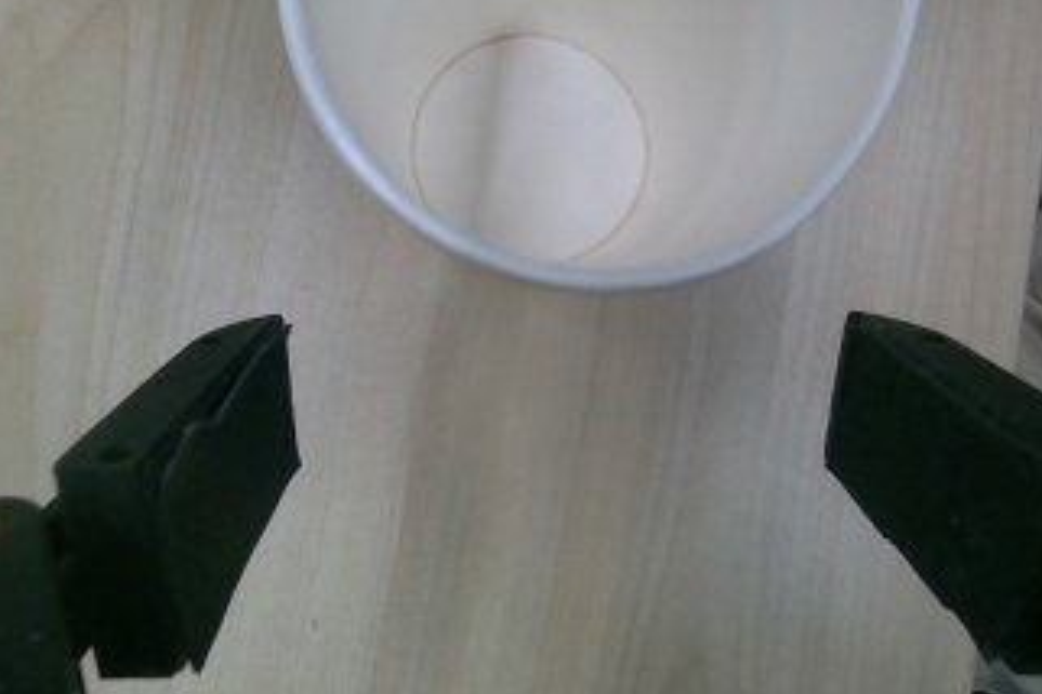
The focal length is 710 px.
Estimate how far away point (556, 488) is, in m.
0.17
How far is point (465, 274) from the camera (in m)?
0.17
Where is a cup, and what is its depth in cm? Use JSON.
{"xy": [595, 85], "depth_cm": 17.5}
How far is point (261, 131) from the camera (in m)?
0.17
